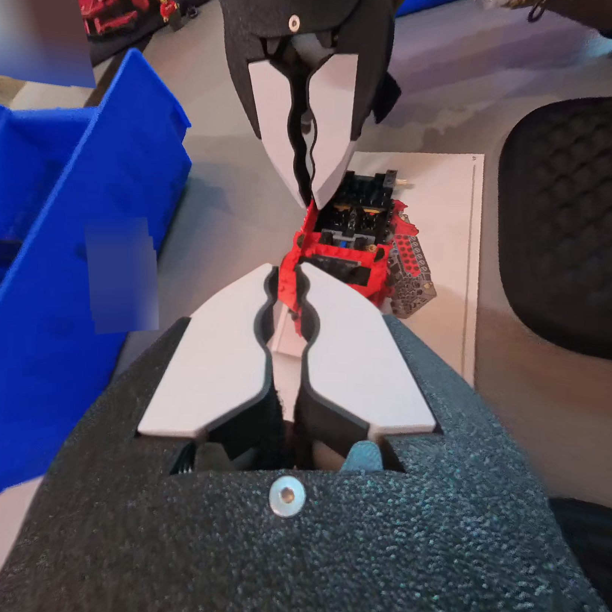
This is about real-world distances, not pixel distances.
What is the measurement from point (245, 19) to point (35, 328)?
0.659 ft

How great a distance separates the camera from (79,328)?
0.188 metres

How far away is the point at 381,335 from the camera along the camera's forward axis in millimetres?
89

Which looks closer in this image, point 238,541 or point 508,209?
point 238,541

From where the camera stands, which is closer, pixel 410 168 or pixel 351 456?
pixel 351 456

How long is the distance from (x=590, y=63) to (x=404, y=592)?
37.7cm

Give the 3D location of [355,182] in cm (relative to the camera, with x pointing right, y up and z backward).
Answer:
(3.9, 9.9, -23.6)

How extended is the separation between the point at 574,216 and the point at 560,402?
0.111m

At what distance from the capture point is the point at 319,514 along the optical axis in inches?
1.97

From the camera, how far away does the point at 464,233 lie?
0.715ft

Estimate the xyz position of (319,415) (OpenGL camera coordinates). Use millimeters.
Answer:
(3, -25, -73)

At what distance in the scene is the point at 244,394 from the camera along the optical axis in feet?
0.236

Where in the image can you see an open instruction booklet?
(445, 239)

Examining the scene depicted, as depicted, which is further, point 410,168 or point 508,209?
point 410,168

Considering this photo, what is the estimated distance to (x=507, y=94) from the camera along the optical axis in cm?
25.0

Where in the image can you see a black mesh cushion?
[580, 220]

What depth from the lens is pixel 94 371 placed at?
8.25 inches

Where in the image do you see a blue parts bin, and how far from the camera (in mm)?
(46,239), 153 mm

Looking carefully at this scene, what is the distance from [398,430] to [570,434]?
0.550ft

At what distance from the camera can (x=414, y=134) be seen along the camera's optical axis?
25.3 centimetres
